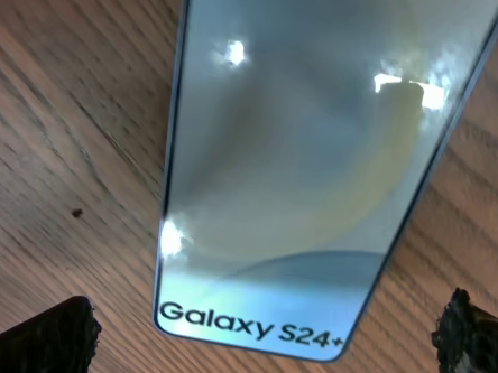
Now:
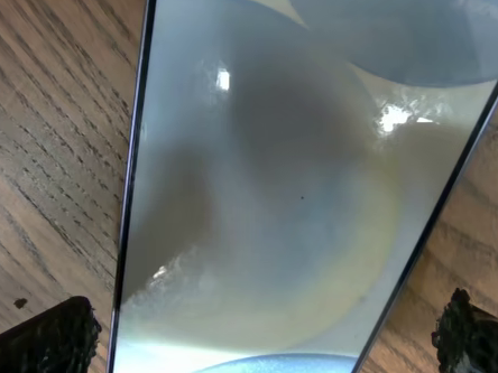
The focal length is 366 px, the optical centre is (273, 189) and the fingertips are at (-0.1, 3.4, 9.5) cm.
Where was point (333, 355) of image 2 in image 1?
[361, 252]
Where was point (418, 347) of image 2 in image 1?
[442, 250]
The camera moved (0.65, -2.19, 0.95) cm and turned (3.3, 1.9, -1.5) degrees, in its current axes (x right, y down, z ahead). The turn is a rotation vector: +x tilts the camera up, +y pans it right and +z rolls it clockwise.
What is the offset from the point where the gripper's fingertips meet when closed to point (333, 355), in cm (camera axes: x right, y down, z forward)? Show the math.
In image 1: (361, 252)
Lens distortion: small
Corrected for the turn = (361, 252) rotated by (-3.3, -1.9, 1.5) degrees = (347, 276)
Disparity in y = 276 − 355 = -79 px
Pixels from centre = 276 − 189 = 87 px
Depth = (focal length × move down − pixels from centre × move ahead) ÷ disparity = (366 × (-2.19) − 87 × 0.95) ÷ (-79) = (-801.54 − 82.65) ÷ (-79) = -884.19 ÷ (-79) = 11.2 cm
Right of the camera = (x − centre x) × depth ÷ focal length = (333 − 273) × 11.2 ÷ 366 = 1.8 cm
Down from the camera = (y − centre y) × depth ÷ focal length = (355 − 189) × 11.2 ÷ 366 = 5.1 cm
From the fingertips = (right, down, depth) − fingertips = (1.8, 5.1, 11.2) − (-0.1, 3.4, 9.5) = (1.9, 1.7, 1.7) cm
Is that point where the fingertips would close? no
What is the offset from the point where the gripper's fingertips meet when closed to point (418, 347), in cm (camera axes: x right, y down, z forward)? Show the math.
In image 1: (442, 250)
Lens distortion: small
Corrected for the turn = (442, 250) rotated by (-3.3, -1.9, 1.5) degrees = (427, 275)
Disparity in y = 275 − 347 = -72 px
Pixels from centre = 275 − 189 = 86 px
Depth = (focal length × move down − pixels from centre × move ahead) ÷ disparity = (366 × (-2.19) − 86 × 0.95) ÷ (-72) = (-801.54 − 81.7) ÷ (-72) = -883.24 ÷ (-72) = 12.3 cm
Right of the camera = (x − centre x) × depth ÷ focal length = (418 − 273) × 12.3 ÷ 366 = 4.9 cm
Down from the camera = (y − centre y) × depth ÷ focal length = (347 − 189) × 12.3 ÷ 366 = 5.3 cm
From the fingertips = (right, down, depth) − fingertips = (4.9, 5.3, 12.3) − (-0.1, 3.4, 9.5) = (5.0, 1.9, 2.8) cm
Is that point where the fingertips would close? no
